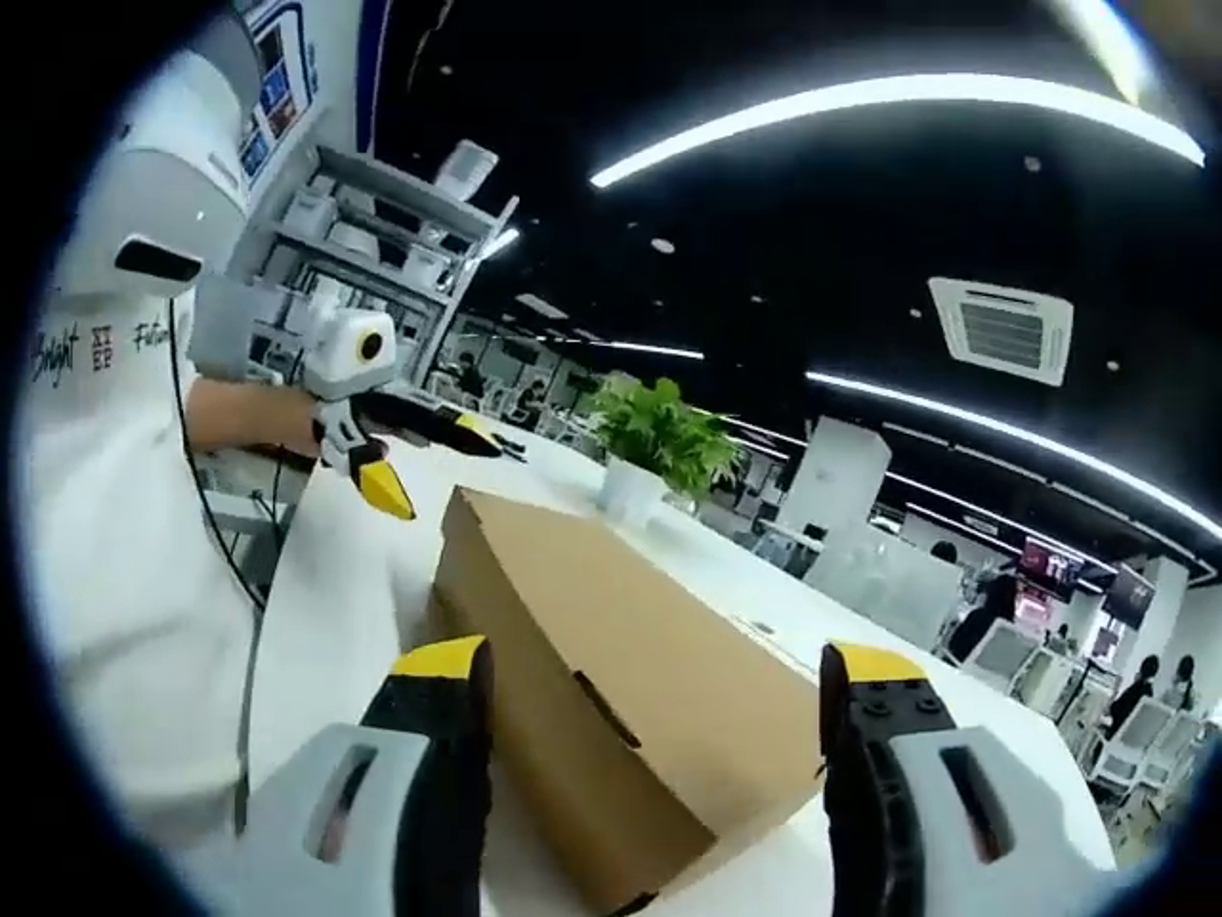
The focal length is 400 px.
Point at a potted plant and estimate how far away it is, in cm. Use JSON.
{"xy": [663, 444], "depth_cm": 86.1}
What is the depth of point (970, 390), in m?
2.655
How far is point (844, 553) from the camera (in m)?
1.122
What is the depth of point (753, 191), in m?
2.100
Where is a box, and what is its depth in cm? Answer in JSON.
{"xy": [655, 740], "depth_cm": 11.2}
